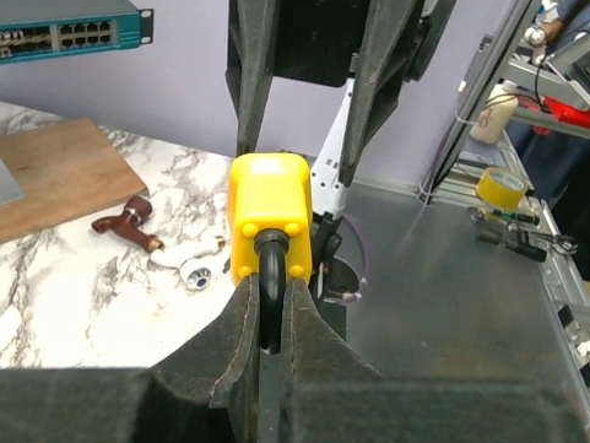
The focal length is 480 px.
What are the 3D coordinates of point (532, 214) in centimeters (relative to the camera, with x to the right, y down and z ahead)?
(50.2, -1.5, 100.7)

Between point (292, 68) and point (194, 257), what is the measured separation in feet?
1.673

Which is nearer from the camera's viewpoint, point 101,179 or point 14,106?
point 101,179

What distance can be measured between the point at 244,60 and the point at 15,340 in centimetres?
53.6

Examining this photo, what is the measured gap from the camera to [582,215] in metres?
1.566

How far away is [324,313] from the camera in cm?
70.6

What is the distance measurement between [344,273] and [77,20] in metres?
0.504

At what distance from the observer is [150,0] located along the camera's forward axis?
77.2cm

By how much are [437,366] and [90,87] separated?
76.2cm

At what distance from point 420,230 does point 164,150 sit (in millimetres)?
496

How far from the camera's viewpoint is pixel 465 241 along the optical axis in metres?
0.900

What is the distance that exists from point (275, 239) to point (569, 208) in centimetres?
176.8

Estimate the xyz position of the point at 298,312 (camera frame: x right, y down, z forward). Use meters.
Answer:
(0.001, 0.021, 0.110)

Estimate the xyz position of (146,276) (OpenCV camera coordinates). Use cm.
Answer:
(-21.0, 7.8, 67.9)

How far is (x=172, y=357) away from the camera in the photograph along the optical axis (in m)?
0.087

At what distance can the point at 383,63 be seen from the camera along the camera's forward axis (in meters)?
0.187

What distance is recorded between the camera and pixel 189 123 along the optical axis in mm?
922

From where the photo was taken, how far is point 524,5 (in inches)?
28.13

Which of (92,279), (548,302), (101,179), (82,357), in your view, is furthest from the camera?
(548,302)

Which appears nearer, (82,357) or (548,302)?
(82,357)

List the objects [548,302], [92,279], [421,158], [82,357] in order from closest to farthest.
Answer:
[82,357], [92,279], [548,302], [421,158]

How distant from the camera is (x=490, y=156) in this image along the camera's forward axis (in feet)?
3.770

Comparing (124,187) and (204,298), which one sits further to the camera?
(124,187)
